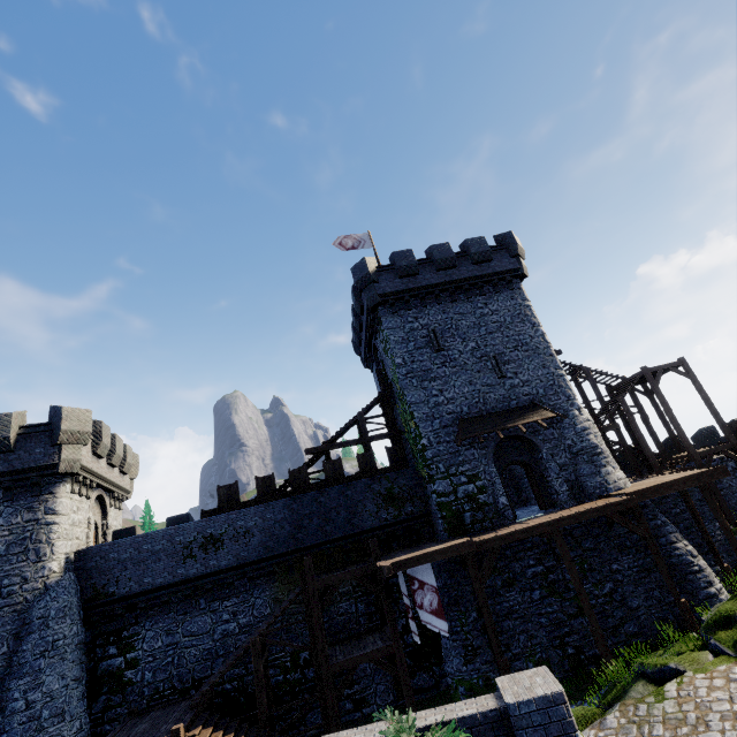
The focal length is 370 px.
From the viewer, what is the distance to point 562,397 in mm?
21375

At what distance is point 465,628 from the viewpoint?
1570 centimetres

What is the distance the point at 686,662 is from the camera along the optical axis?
9.57m

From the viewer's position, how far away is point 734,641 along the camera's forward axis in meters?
9.70

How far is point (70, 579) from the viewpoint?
54.9 feet

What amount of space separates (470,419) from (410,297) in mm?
8499

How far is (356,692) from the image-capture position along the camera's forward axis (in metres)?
17.4

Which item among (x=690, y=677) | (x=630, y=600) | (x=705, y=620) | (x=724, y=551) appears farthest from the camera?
(x=724, y=551)

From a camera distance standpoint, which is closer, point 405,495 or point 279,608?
point 279,608

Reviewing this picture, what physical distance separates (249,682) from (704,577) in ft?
69.9

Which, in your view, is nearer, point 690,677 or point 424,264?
point 690,677

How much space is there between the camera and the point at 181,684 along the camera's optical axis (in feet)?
55.0

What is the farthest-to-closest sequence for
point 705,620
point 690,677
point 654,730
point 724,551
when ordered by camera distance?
point 724,551 → point 705,620 → point 690,677 → point 654,730

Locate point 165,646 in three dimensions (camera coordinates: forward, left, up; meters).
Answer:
(17.25, 9.51, -13.02)

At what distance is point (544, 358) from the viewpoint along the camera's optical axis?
73.2 feet

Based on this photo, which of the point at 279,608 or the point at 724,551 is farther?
the point at 724,551

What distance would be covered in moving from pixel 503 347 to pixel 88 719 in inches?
1042

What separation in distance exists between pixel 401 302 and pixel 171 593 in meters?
20.0

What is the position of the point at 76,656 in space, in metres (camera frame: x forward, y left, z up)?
(15.53, 12.30, -12.16)

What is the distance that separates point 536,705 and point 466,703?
4.13 feet

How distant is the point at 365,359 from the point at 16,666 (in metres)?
25.1

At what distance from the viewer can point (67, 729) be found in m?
14.1

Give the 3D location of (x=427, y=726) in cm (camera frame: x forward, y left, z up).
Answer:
(639, -103, -620)
